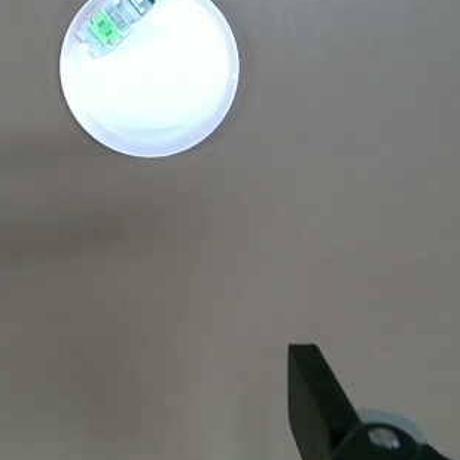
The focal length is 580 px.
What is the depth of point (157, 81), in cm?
61.2
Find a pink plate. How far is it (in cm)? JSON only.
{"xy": [168, 100], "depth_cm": 61.4}
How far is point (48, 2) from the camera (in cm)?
60.3
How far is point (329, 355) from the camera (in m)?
0.66
